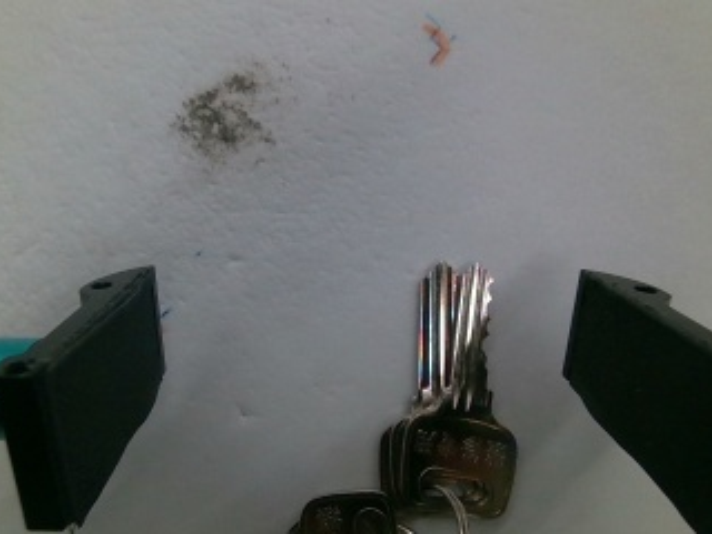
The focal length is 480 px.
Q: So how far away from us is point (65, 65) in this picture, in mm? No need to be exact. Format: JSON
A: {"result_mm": 113}
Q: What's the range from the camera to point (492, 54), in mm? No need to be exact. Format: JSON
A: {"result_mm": 123}
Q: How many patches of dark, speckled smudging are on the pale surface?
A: one
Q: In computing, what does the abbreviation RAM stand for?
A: random-access memory
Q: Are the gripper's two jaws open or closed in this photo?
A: open
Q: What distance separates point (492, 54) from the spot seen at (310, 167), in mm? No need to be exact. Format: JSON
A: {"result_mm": 54}
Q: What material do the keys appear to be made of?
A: metal
